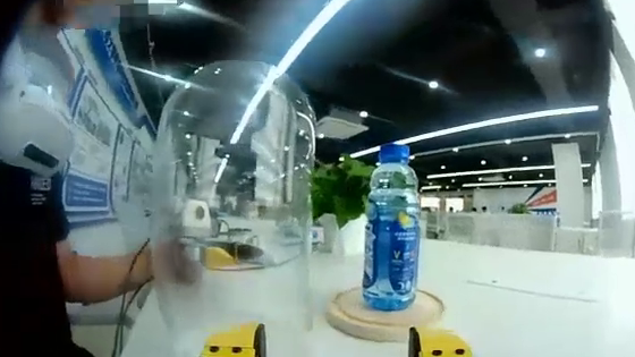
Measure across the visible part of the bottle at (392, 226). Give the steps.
Real size ~ 6.3 cm
Endpoints: (366, 226), (419, 228)
Size in pixels = sqrt((419 - 366)**2 + (228 - 226)**2) = 53 px
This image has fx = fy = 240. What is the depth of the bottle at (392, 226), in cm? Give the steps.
Distance = focal length * real size / size in pixels = 240 * 6.3 / 53 = 28.5 cm
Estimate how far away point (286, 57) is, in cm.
226.6
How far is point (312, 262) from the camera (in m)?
0.629
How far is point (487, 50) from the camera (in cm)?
193.0
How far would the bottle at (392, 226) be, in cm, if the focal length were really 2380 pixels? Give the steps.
Distance = focal length * real size / size in pixels = 2380 * 6.3 / 53 = 282.9 cm
